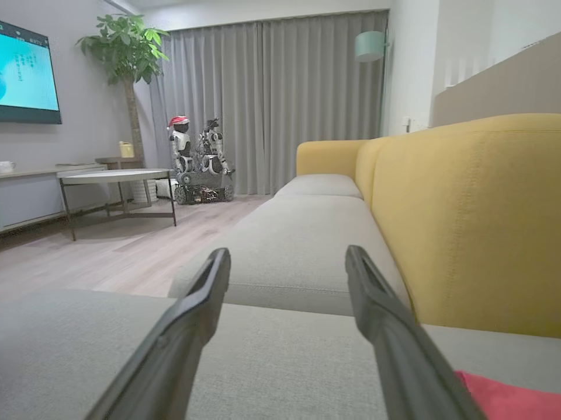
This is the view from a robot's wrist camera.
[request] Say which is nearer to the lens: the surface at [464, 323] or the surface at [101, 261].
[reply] Closer: the surface at [464, 323]
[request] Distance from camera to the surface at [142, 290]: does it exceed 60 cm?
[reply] yes
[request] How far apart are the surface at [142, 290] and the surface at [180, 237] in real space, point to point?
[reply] Approximately 84 cm.
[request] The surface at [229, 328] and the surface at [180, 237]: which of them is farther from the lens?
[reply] That would be the surface at [180, 237].
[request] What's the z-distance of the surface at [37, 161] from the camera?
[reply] It's 245 cm away.
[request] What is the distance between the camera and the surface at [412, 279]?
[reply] Approximately 63 cm.
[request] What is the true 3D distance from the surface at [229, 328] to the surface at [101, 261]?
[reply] The distance is about 163 cm.
